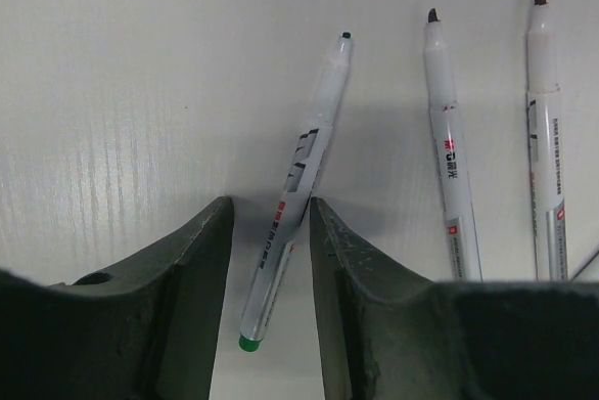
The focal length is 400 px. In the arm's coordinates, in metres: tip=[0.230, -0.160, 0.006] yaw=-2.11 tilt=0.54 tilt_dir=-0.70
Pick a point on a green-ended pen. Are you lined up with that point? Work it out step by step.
Green-ended pen: at (292, 206)
Where the gripper would land: (289, 206)
Offset right in the image ≈ 0.001 m
Offset up in the image ≈ 0.001 m
Image right, in the arm's axes = (cos(yaw), sin(yaw)) = (cos(-2.11), sin(-2.11)) = (-0.513, -0.858)
Image up, in the arm's axes = (-sin(yaw), cos(yaw)) = (0.858, -0.513)
Move = offset right × image right + offset up × image up = 0.001 × (-0.513, -0.858) + 0.001 × (0.858, -0.513) = (0.000, -0.001) m
Goal = tip + move = (0.230, -0.160) + (0.000, -0.001) = (0.230, -0.161) m
Distance to move = √(0.000² + (-0.001)²) = 0.001 m
Lined up (within 0.02 m)? 0.001 < 0.02, so yes
